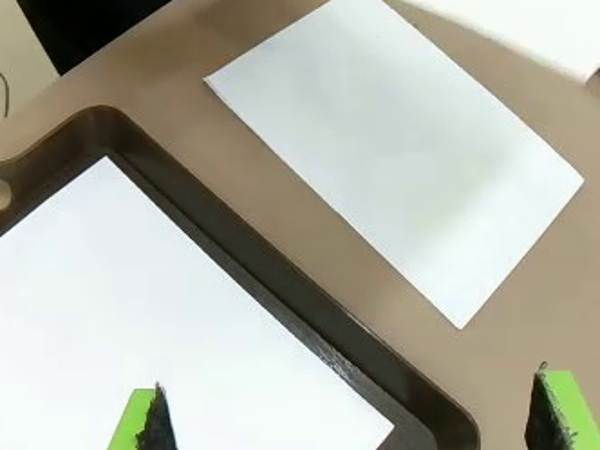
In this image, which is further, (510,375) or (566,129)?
(566,129)

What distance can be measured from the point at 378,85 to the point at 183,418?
33.8 centimetres

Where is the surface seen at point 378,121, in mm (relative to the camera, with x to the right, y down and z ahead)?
(69, -90, 563)

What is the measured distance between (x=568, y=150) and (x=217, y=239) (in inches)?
13.85

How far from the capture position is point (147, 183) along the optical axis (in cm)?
49.1

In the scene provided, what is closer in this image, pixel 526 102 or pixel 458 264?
pixel 458 264

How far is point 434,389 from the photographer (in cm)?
45.1

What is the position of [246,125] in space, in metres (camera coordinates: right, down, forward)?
(-0.045, -0.083, 0.536)

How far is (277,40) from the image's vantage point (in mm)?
582

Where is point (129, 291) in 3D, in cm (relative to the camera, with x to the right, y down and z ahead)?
(-12.2, 4.8, 45.4)

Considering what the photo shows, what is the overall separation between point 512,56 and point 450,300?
0.941 feet

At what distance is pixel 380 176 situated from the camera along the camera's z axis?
0.539 meters

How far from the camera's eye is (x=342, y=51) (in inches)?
23.33

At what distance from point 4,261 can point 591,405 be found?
0.474m

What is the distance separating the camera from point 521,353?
494 millimetres

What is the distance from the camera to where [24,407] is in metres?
0.405

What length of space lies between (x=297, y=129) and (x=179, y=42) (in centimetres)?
13.5

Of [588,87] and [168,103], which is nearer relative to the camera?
[168,103]

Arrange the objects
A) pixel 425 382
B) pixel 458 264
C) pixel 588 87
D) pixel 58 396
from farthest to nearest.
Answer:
1. pixel 588 87
2. pixel 458 264
3. pixel 425 382
4. pixel 58 396

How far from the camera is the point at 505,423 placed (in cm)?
46.7

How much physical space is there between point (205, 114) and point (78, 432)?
0.272 meters

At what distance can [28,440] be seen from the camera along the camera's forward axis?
396mm

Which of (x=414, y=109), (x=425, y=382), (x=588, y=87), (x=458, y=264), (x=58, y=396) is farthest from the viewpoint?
(x=588, y=87)
